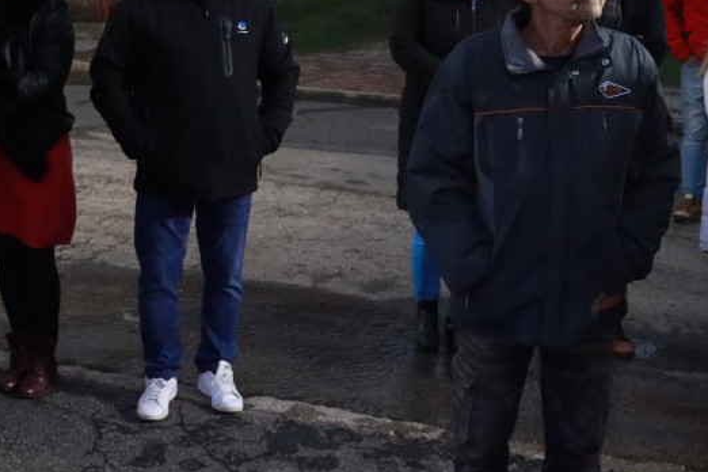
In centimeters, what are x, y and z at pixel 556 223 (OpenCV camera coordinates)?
(55, -4, 311)

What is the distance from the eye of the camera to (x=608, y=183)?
10.3ft

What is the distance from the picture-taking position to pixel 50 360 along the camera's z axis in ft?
15.7

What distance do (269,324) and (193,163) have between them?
156 cm

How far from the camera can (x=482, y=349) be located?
3.28 metres

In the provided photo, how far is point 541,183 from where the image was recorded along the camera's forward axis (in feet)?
10.2

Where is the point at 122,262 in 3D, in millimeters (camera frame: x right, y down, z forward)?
(-1352, 152, 6751)

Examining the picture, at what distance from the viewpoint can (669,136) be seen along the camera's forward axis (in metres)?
3.26

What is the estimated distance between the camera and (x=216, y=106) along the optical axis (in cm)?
435

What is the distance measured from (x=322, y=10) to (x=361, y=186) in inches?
436

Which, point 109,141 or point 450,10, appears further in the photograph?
point 109,141

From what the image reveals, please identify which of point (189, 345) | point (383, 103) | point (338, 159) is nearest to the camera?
point (189, 345)

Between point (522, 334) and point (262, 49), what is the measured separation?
6.23ft

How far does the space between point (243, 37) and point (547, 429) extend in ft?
6.46

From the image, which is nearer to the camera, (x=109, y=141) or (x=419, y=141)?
(x=419, y=141)

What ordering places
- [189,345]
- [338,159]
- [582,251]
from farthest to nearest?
[338,159]
[189,345]
[582,251]

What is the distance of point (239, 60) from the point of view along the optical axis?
442 cm

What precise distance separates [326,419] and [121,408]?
0.82 m

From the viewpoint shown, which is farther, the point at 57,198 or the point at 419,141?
the point at 57,198

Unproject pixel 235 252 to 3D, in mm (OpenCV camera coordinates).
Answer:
(-473, 66, 4598)

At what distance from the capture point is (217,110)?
4.35 metres

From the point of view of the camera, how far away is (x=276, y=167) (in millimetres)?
9216

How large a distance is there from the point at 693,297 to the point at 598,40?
334 cm
